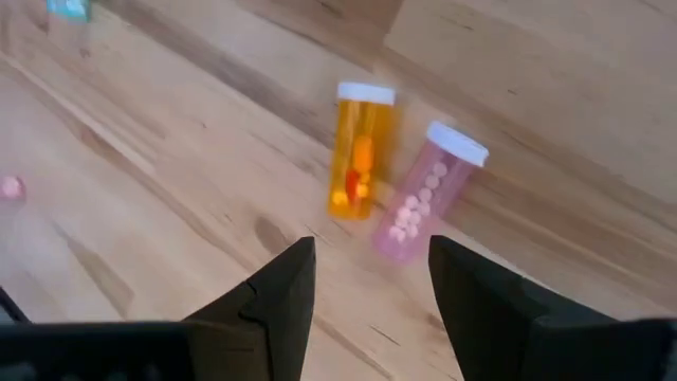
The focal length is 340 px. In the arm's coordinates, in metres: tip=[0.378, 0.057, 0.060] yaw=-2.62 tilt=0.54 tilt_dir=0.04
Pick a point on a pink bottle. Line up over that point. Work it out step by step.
Pink bottle: pixel (427, 191)
Going straight down, the gripper lands at: (429, 215)
Gap right in the picture: about 0.000 m
Gap up in the picture: about 0.012 m
Picture right, in the arm's axes = (cos(yaw), sin(yaw)) = (cos(-2.62), sin(-2.62)) = (-0.867, -0.498)
Picture up, in the arm's axes = (-sin(yaw), cos(yaw)) = (0.498, -0.867)
Move = gap right * picture right + gap up * picture up = 0.000 * (-0.867, -0.498) + 0.012 * (0.498, -0.867) = (0.006, -0.010) m
Goal = tip + move = (0.378, 0.057) + (0.006, -0.010) = (0.384, 0.047) m
Length of the move = sqrt(0.006^2 + (-0.010)^2) = 0.012 m
Lined up before moving (within 0.02 m)? 0.012 < 0.02, so yes
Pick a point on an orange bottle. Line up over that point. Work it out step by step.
Orange bottle: pixel (361, 150)
Going straight down, the gripper lands at: (429, 215)
Gap right in the picture: about -0.032 m
Gap up in the picture: about 0.030 m
Picture right, in the arm's axes = (cos(yaw), sin(yaw)) = (cos(-2.62), sin(-2.62)) = (-0.867, -0.498)
Picture up, in the arm's axes = (-sin(yaw), cos(yaw)) = (0.498, -0.867)
Move = gap right * picture right + gap up * picture up = -0.032 * (-0.867, -0.498) + 0.030 * (0.498, -0.867) = (0.043, -0.010) m
Goal = tip + move = (0.378, 0.057) + (0.043, -0.010) = (0.421, 0.047) m
Length of the move = sqrt(0.043^2 + (-0.010)^2) = 0.044 m
Lined up before moving (within 0.02 m)? 0.044 >= 0.02, so no
